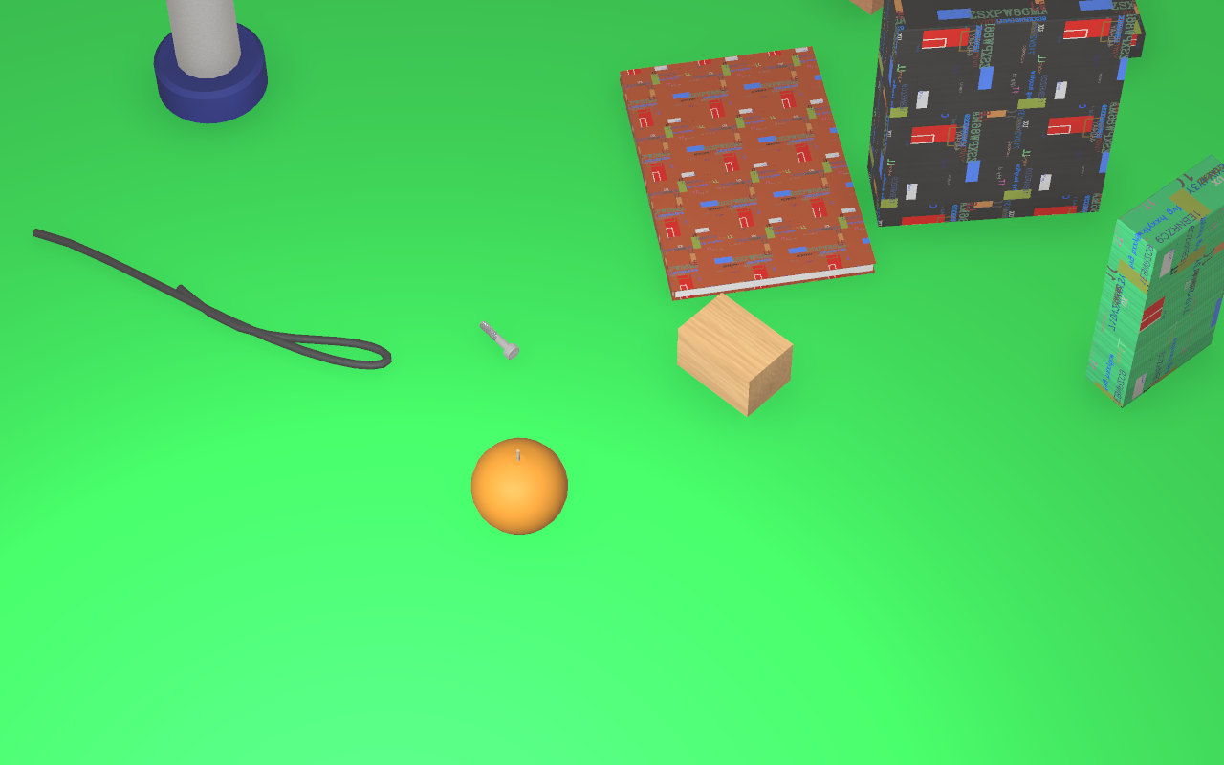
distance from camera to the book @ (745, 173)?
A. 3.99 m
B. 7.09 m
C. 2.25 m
C.
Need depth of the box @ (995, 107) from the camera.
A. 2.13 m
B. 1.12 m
A.
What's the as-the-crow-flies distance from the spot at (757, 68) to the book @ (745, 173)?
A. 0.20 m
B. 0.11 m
B.
